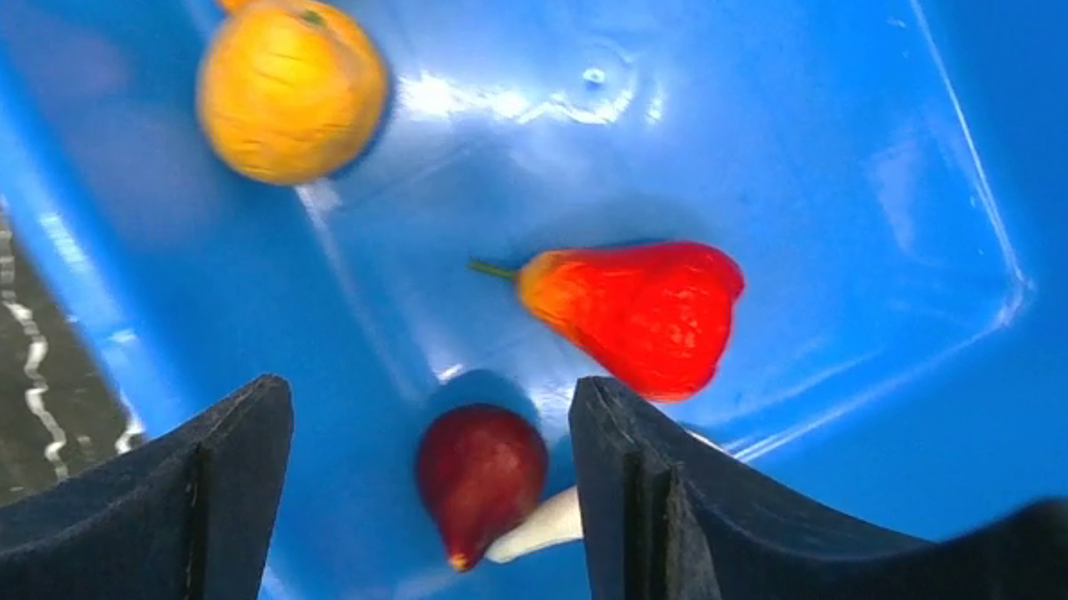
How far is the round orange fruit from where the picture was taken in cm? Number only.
23.1
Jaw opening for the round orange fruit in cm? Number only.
5.8
